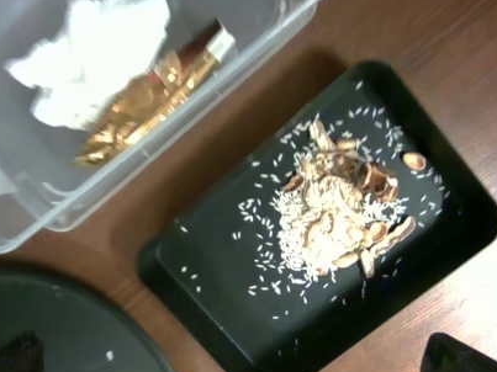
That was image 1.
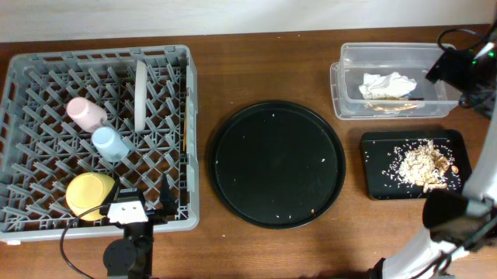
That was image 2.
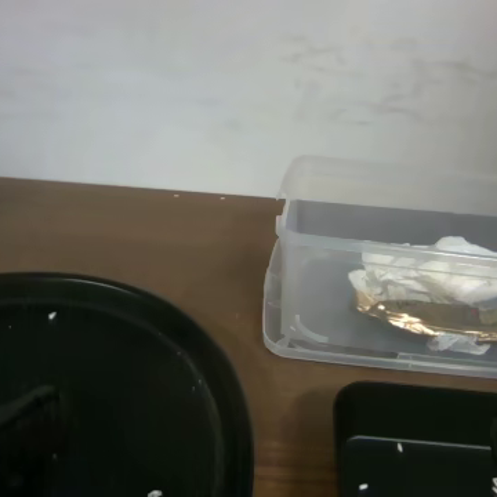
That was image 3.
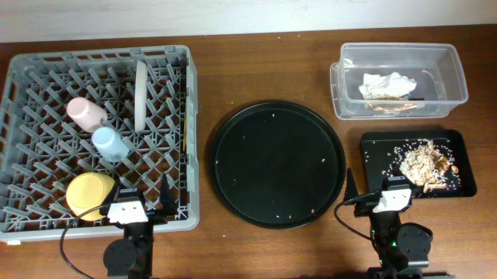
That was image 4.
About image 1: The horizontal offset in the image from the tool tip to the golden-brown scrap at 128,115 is 8.7 centimeters left.
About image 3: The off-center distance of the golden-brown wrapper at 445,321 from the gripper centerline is 13.2 centimeters right.
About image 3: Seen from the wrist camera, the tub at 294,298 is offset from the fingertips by 1.2 centimeters right.
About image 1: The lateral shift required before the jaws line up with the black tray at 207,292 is 2.3 centimeters left.
